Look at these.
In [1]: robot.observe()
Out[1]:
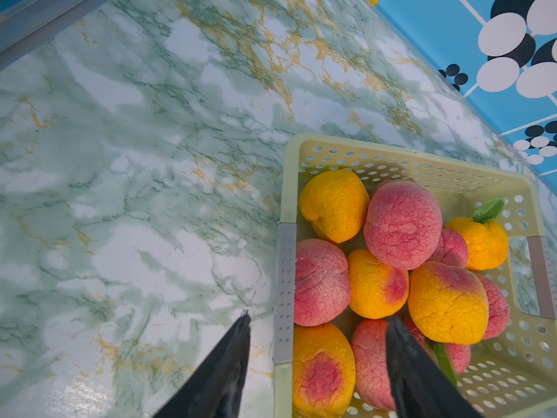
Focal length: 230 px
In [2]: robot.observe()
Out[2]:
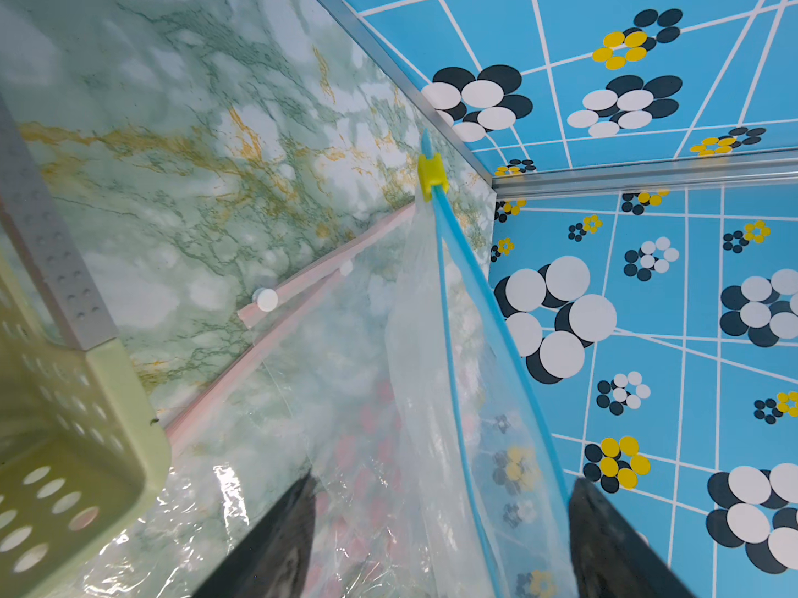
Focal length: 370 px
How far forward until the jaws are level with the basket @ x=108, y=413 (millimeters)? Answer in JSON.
{"value_mm": 45}
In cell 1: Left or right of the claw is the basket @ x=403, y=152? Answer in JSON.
{"value": "right"}
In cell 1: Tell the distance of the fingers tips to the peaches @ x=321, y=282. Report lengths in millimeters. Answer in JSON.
{"value_mm": 97}
